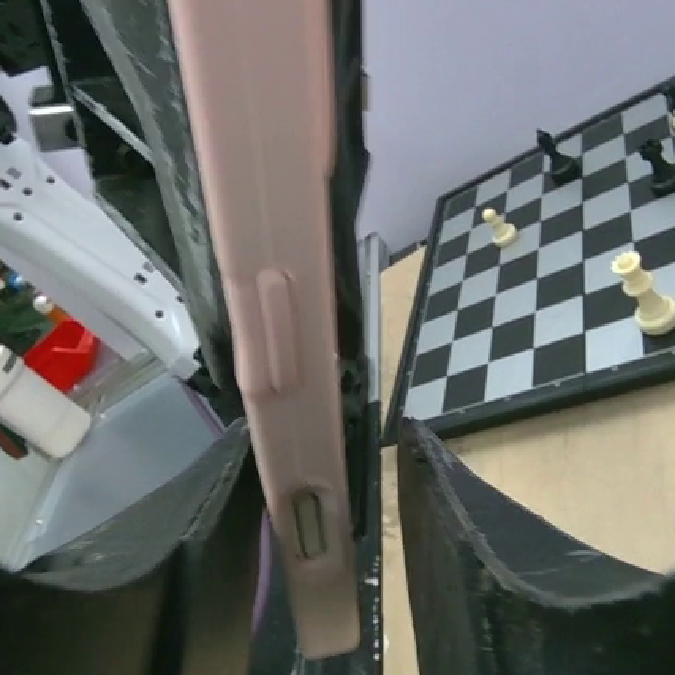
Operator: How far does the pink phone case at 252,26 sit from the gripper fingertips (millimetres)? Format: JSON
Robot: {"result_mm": 101}
